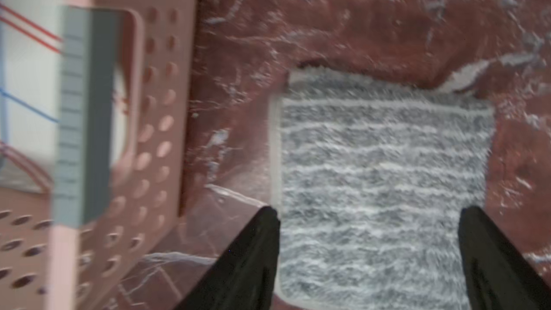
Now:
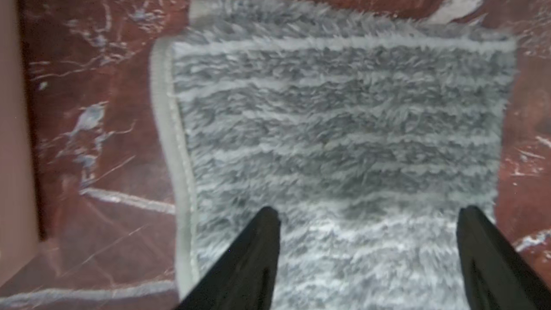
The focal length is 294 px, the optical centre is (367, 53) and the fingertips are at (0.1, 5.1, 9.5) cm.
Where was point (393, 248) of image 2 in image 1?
[408, 248]
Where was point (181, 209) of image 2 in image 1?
[273, 202]
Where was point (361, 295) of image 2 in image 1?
[383, 279]
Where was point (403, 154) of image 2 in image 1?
[416, 180]
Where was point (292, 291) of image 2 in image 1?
[336, 270]
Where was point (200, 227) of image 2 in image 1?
[284, 215]
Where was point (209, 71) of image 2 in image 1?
[300, 116]
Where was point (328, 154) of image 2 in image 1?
[367, 175]
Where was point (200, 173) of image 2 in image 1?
[287, 179]
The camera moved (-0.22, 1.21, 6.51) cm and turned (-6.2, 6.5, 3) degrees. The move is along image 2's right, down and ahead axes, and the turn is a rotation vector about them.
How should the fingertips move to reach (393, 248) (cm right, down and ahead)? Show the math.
Same point in image 1: (408, 248)
Lens distortion: small, but non-square pixels can throw off triangulation
Estimated depth: about 12.7 cm
Right of the camera: about 1.1 cm
Down from the camera: about 7.9 cm
Offset = (right, down, depth) - fingertips = (1.1, 7.9, 12.7) - (0.1, 5.1, 9.5) = (1.0, 2.8, 3.2) cm
Between the fingers? no
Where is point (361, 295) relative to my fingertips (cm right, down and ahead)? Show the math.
Same point in image 1: (383, 279)
Lens distortion: small
Without the rotation = (383, 279) rotated by (6.2, -6.5, -3) degrees = (360, 232)
Shift in y = 232 - 295 = -63 px
Pixels from centre = 232 - 53 = 179 px
Depth = (focal length * move down - pixels from centre * move ahead) / shift = (294 * 1.21 - 179 * 6.51) / (-63) = (355.74 - 1165.29) / (-63) = -809.55 / (-63) = 12.8 cm
Right of the camera: about -0.3 cm
Down from the camera: about 9.8 cm
Offset = (right, down, depth) - fingertips = (-0.3, 9.8, 12.8) - (0.1, 5.1, 9.5) = (-0.4, 4.7, 3.3) cm
Between the fingers? no
